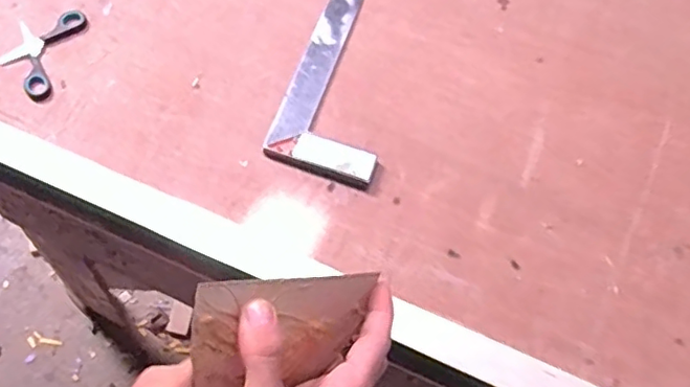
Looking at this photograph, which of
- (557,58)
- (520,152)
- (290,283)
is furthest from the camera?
(557,58)

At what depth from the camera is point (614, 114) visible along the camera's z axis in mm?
771

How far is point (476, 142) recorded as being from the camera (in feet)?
2.402

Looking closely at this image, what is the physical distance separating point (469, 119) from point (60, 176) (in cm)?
46.6

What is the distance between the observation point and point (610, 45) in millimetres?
824

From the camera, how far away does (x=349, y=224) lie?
0.664 meters

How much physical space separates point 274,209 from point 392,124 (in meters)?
0.177

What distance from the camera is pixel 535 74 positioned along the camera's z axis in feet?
2.587

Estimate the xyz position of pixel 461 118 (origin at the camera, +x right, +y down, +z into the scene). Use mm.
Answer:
(131, -86, 744)

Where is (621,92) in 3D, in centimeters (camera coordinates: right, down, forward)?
(32.1, -11.7, 78.9)

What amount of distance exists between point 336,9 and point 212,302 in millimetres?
577

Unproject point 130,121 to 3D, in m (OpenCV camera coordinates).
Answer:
(-0.249, -0.084, 0.679)

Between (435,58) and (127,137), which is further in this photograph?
(435,58)

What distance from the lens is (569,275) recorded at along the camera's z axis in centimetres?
66.8

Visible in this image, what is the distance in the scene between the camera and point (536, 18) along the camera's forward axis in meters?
0.837

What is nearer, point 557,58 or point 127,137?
point 127,137

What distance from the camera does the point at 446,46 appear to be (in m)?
0.791

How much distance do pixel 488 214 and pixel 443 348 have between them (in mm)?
177

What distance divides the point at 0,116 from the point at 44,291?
0.907 m

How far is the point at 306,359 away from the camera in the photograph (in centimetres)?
36.5

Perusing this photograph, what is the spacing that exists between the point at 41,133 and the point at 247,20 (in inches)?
11.62

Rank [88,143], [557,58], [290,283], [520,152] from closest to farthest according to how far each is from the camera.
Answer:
[290,283], [88,143], [520,152], [557,58]
